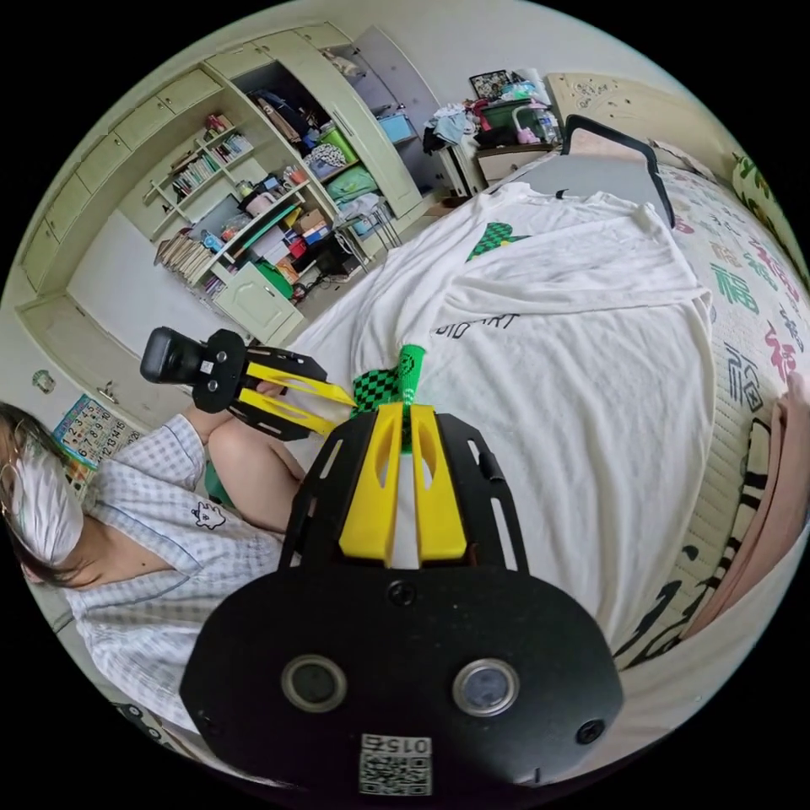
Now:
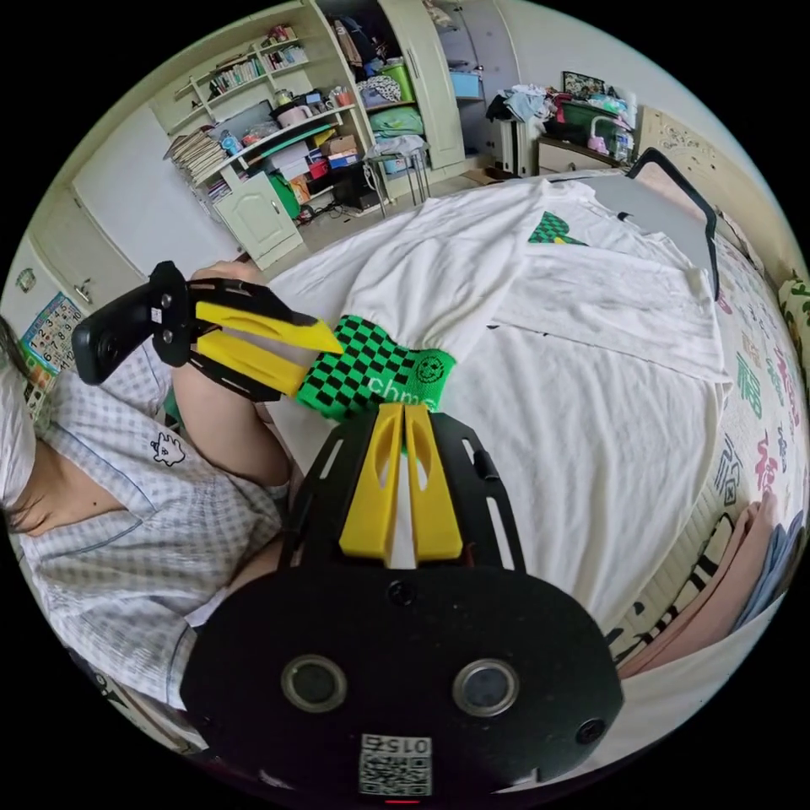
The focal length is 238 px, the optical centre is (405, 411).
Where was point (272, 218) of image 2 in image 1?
[269, 302]
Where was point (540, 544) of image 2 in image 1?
[546, 507]
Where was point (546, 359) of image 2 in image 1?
[510, 345]
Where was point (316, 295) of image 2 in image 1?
[322, 354]
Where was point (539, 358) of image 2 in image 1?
[503, 347]
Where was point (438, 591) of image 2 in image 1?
on the gripper
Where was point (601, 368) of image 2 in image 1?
[563, 334]
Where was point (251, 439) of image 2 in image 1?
[287, 494]
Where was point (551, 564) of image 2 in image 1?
[564, 525]
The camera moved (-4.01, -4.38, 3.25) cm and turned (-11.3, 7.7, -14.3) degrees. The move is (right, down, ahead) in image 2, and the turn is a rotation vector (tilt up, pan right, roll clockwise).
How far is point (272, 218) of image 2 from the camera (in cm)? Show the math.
Match in image 1: (269, 302)
Lens distortion: too large to triangulate
Estimated depth ≈ 147.5 cm
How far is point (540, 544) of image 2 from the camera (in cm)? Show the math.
Match in image 1: (546, 507)
Lens distortion: too large to triangulate
Estimated depth ≈ 16.2 cm
